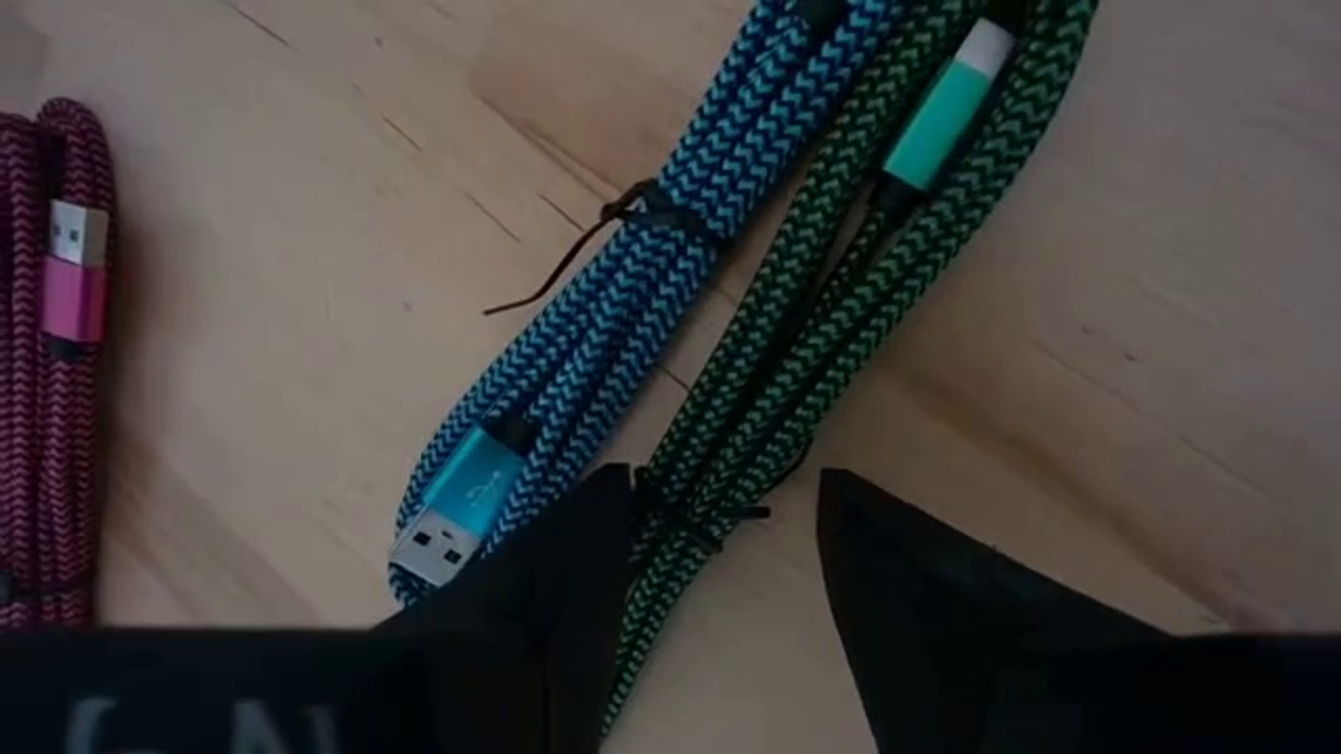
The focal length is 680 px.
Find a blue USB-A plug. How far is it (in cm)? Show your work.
Position in the image: (468, 491)
Edge pixels: (421, 576), (509, 417)
Span in pixels = sqrt((509 - 421)^2 + (576 - 417)^2) = 182 px
Actual span: about 3.3 cm
Distance from the camera = focal length * actual span / span in pixels = 680 * 3.3 / 182 = 12.3 cm
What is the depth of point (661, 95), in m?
0.12
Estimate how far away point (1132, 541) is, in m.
0.10
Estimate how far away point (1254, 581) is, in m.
0.10
